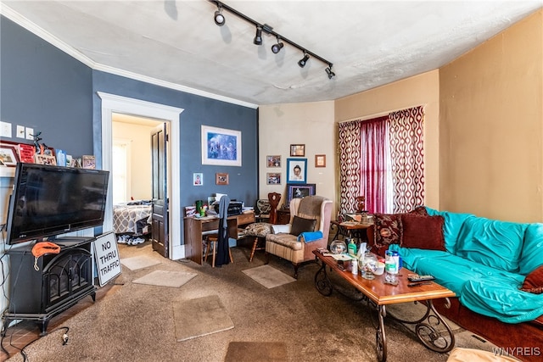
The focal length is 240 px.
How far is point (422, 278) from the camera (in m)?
1.936
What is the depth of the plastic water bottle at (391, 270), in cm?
203.9
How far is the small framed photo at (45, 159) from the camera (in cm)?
243.8
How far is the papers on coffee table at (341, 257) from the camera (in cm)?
240.1
